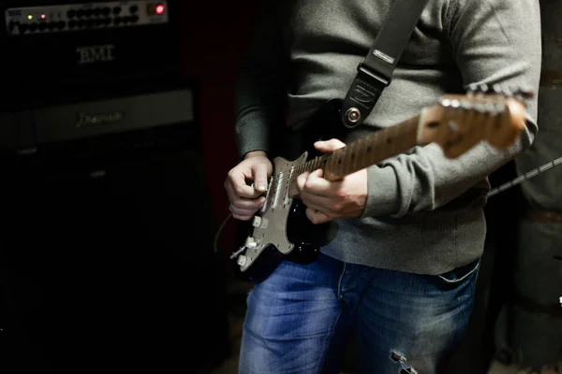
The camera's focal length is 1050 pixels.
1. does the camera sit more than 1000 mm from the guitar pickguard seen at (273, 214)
yes
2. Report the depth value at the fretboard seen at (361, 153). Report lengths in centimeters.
177.0
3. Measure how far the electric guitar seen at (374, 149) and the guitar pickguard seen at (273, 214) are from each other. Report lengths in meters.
0.461
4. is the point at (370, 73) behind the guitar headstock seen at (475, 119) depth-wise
yes
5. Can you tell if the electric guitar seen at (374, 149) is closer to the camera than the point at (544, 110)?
yes
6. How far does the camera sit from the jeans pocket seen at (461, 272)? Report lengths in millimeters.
2030
